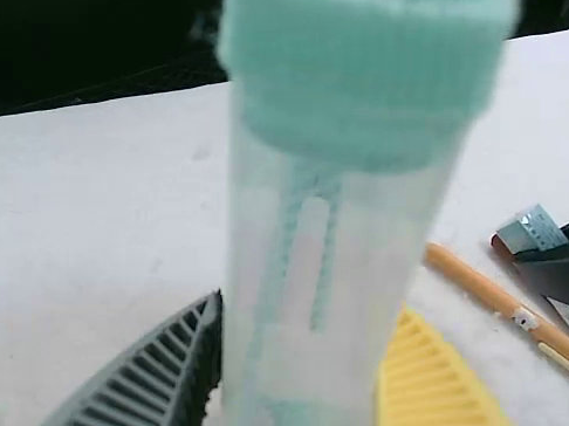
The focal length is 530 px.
**Could you check if the spot at (192, 290) is closer to the camera than 20 centimetres?**
Nope

**Could you check if the eraser located at (529, 232) is closer to the camera than 33 centimetres?**
Yep

**Could you check if the spot at (516, 419) is closer to the camera than 10 centimetres?**
Nope

